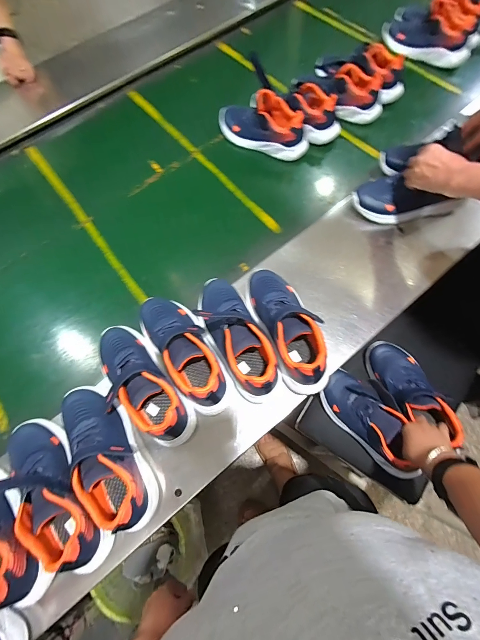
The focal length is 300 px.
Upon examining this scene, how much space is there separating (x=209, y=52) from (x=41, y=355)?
104.4 cm

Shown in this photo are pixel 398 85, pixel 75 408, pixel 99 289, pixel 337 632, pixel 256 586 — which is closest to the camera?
pixel 337 632

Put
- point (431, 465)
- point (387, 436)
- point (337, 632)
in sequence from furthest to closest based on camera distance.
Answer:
point (387, 436) > point (431, 465) > point (337, 632)

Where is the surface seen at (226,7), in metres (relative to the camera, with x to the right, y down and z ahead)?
(-0.048, -1.133, 1.083)

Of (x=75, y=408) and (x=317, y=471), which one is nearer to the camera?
(x=75, y=408)

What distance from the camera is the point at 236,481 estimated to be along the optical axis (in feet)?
3.861

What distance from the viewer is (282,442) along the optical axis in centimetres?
114.7

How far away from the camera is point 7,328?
639 mm

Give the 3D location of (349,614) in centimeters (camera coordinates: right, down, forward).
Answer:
(6.7, 17.9, 18.2)

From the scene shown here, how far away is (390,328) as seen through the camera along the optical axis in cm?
79.5

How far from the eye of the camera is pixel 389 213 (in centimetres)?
65.3

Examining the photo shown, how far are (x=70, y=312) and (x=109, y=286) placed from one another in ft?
0.325

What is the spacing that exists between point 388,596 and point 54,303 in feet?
2.363

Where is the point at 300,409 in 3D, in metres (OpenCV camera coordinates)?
(0.145, 0.213, 0.711)

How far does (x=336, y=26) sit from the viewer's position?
1.080m

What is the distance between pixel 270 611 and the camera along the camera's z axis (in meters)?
0.202

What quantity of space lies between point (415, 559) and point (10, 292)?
832mm

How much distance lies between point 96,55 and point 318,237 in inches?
43.36

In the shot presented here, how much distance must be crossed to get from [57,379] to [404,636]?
2.100 feet

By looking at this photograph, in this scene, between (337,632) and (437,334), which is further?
(437,334)

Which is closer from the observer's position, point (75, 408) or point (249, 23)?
point (75, 408)

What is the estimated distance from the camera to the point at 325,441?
0.671 meters

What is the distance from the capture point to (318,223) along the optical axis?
0.686m
